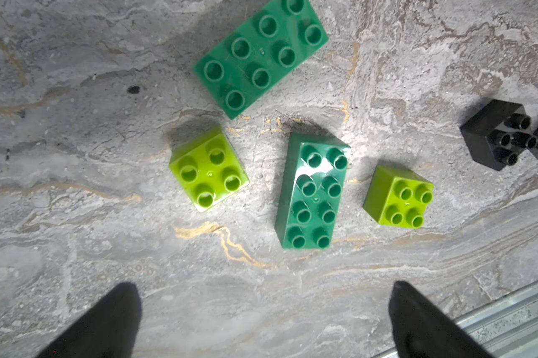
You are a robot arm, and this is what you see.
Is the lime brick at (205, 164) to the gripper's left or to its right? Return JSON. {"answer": "left"}
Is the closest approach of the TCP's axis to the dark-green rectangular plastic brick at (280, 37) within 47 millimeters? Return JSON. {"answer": false}
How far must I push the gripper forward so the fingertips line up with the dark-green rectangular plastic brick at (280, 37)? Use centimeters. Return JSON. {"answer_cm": 7.8}
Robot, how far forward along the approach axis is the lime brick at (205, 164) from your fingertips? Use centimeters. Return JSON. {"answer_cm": 6.0}
